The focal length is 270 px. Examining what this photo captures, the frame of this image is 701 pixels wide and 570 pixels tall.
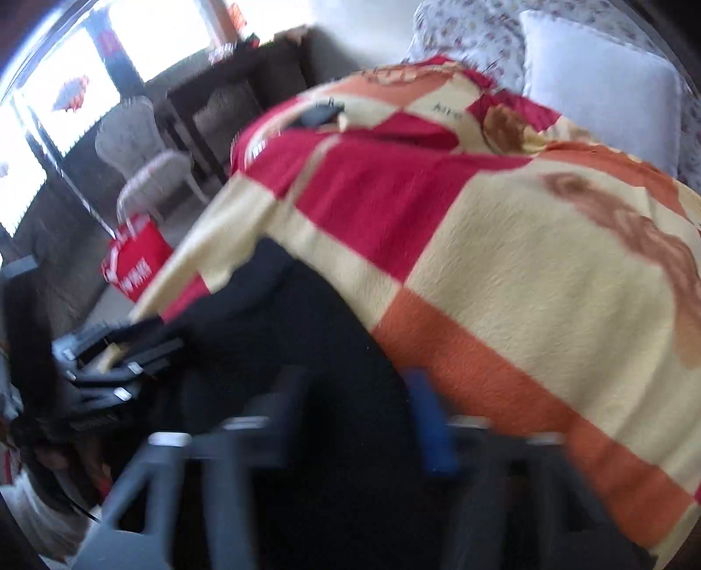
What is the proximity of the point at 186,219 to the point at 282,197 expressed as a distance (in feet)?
5.64

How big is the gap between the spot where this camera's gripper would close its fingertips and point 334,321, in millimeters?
34

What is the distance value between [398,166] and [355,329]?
0.10m

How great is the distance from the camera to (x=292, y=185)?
0.20 metres

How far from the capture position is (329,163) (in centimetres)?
18.5

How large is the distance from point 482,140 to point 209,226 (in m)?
0.42

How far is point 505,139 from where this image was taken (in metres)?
0.35

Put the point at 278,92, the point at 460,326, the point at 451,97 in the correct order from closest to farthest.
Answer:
1. the point at 460,326
2. the point at 451,97
3. the point at 278,92

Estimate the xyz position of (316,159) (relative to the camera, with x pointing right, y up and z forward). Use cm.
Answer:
(-3.1, 11.2, 19.1)

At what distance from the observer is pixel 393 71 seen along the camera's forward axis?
1.589 feet

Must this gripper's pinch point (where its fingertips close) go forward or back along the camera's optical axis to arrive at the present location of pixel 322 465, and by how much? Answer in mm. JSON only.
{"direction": "back", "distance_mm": 28}

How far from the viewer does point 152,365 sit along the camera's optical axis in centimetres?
13.5

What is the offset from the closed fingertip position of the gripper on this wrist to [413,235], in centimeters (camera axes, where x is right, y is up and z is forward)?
(3.0, 7.2, 1.1)

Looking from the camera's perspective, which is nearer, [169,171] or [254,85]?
[169,171]

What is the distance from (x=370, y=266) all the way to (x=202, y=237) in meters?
0.19

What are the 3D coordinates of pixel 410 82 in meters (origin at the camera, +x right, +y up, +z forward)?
(0.115, 0.459, 0.420)

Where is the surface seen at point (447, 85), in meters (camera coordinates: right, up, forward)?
(0.187, 0.439, 0.395)

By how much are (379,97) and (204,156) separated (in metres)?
1.20

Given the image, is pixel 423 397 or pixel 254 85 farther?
pixel 254 85

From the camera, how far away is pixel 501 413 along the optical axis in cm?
10.0

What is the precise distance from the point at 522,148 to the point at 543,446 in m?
0.48

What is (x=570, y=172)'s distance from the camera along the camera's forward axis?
188 mm

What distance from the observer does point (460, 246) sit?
0.12 meters

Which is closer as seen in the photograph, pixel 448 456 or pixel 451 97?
pixel 448 456

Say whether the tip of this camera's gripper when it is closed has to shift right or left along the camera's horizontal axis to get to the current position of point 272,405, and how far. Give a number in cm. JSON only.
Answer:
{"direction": "left", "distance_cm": 3.0}

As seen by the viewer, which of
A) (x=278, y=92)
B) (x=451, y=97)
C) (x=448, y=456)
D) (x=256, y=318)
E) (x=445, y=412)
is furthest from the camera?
(x=278, y=92)

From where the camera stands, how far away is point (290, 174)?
0.20 metres
